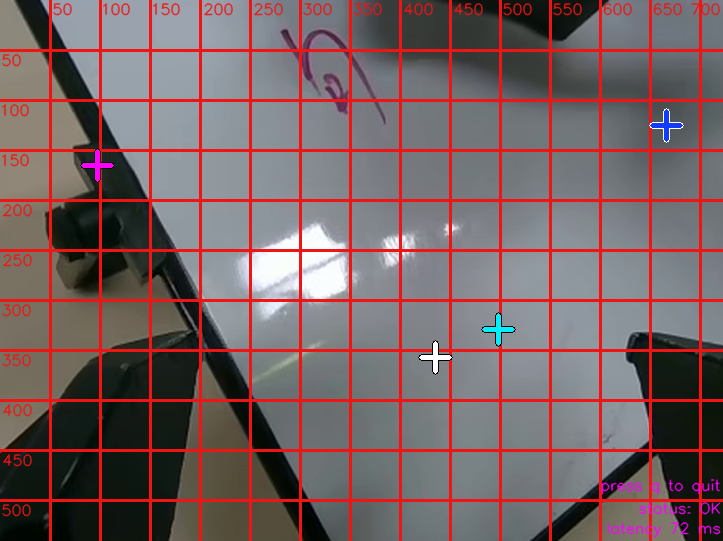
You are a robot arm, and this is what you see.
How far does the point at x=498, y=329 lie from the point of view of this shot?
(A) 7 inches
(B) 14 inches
(A)
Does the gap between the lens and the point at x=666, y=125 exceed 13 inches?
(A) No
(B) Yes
(A)
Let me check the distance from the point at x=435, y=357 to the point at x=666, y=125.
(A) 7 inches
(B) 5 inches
(B)
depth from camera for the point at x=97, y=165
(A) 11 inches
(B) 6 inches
(B)
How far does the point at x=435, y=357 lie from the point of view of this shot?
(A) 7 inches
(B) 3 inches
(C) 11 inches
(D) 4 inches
(A)
